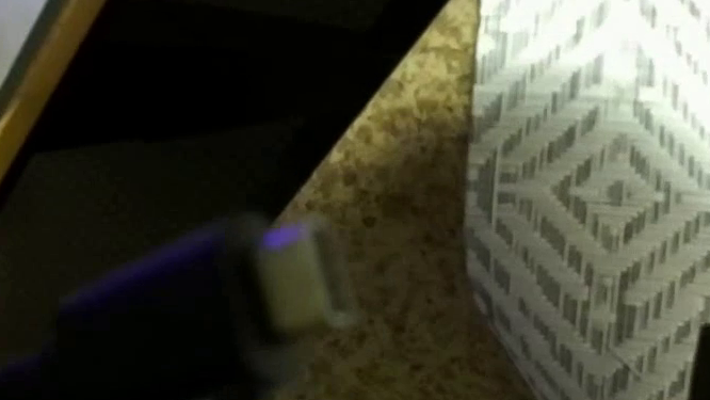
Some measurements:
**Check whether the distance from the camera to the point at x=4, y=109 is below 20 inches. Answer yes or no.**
yes

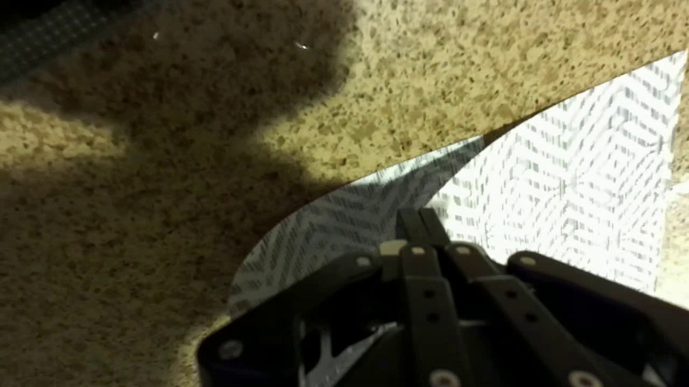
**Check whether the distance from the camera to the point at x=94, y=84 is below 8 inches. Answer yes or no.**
yes

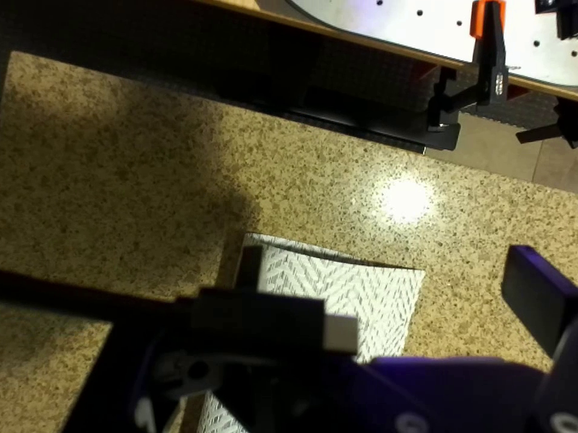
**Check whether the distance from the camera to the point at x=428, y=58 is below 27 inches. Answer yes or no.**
yes

